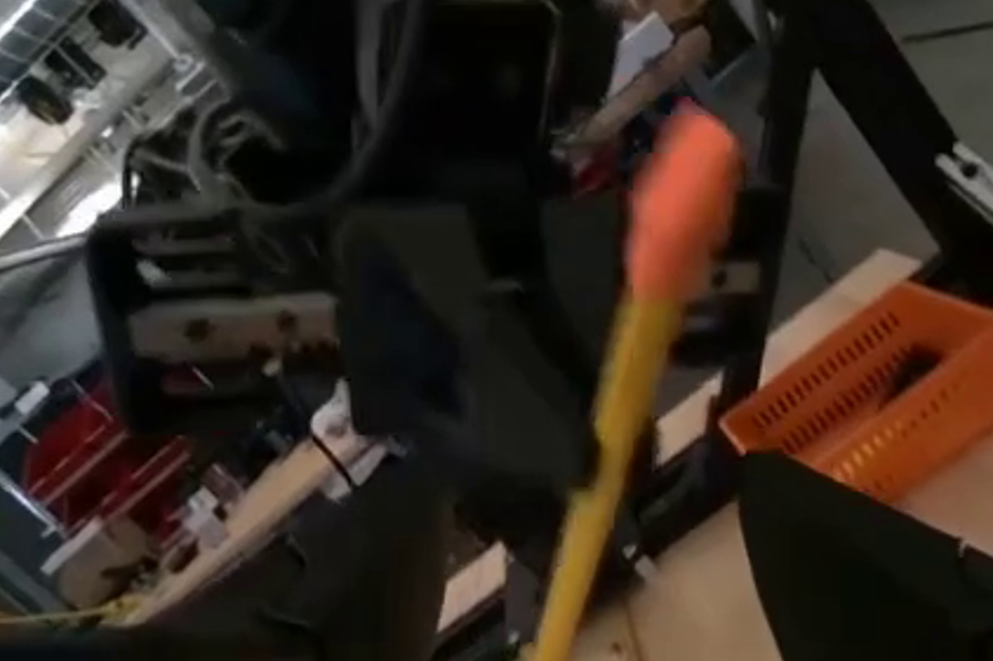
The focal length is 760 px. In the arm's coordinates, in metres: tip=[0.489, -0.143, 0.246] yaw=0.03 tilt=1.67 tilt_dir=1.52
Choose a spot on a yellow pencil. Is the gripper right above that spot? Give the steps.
Yellow pencil: pixel (692, 172)
Where the gripper would land: below the picture
Offset right in the picture ~ 0.035 m
Offset up in the picture ~ 0.003 m
Picture right, in the arm's axes = (cos(yaw), sin(yaw)) = (cos(0.03), sin(0.03)) = (1.000, 0.030)
Picture up, in the arm's axes = (-sin(yaw), cos(yaw)) = (-0.030, 1.000)
Move = offset right * picture right + offset up * picture up = 0.035 * (1.000, 0.030) + 0.003 * (-0.030, 1.000) = (0.035, 0.004) m
Target = tip + move = (0.489, -0.143) + (0.035, 0.004) = (0.524, -0.139) m
Distance to move = sqrt(0.035**2 + 0.004**2) = 0.035 m
Lined up (within 0.02 m)? 0.035 >= 0.02, so no
